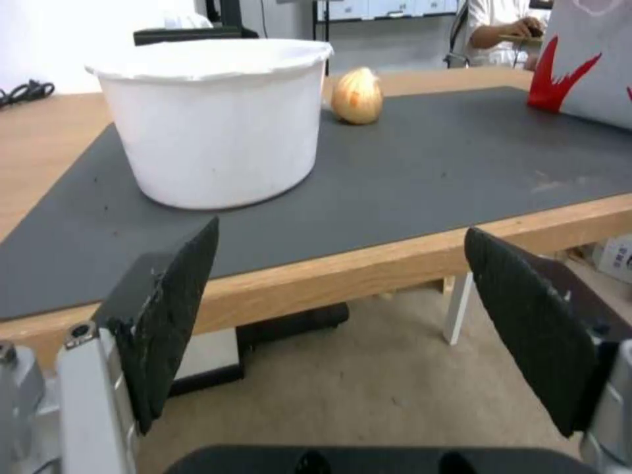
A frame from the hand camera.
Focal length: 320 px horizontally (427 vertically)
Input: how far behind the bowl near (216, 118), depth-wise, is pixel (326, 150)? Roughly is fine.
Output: 158 millimeters
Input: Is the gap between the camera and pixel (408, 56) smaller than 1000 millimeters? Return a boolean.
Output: false
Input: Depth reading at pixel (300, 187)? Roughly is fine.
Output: 330 millimeters
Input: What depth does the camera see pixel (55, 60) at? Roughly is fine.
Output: 676 millimeters
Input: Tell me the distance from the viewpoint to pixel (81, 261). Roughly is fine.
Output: 240 millimeters
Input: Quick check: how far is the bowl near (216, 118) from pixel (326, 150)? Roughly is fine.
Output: 182 millimeters
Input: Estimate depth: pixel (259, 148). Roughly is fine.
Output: 275 millimeters
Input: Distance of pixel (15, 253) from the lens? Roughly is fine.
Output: 247 millimeters
